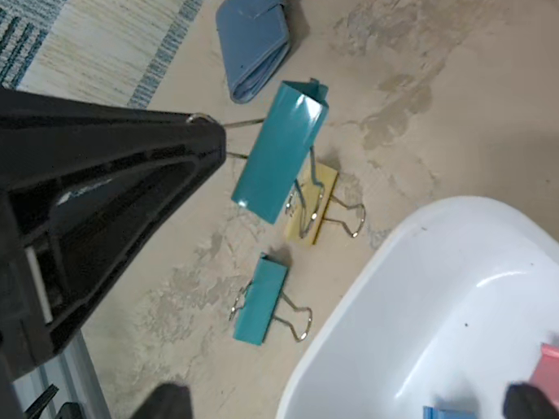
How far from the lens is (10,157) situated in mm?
142

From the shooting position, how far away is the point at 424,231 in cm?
24.2

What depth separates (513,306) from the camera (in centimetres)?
26.3

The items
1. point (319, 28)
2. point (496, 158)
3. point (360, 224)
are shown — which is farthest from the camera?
point (319, 28)

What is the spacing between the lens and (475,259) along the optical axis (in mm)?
264

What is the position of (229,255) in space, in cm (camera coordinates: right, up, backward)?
(-3.5, -2.9, -43.9)

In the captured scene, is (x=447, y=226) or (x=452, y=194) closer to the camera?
(x=447, y=226)

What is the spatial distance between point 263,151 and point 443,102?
161mm

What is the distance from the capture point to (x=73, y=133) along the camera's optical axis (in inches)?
6.08

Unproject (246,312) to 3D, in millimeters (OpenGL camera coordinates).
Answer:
(-19, -60, -381)

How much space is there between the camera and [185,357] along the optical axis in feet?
1.48

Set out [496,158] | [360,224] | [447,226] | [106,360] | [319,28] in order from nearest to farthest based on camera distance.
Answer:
[447,226], [496,158], [360,224], [319,28], [106,360]

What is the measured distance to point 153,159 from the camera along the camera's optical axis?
174mm

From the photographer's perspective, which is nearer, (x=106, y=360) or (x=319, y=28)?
(x=319, y=28)

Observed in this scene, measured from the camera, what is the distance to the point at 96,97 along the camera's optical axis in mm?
649

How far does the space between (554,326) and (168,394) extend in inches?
8.14

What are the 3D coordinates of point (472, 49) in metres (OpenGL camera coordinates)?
(0.119, 0.091, -0.315)

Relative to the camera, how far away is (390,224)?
0.33 m

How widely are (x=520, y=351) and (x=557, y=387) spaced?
2.9 cm

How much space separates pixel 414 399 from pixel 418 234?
9.2 cm

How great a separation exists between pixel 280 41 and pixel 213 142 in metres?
0.26

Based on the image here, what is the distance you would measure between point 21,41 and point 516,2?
19.62 inches
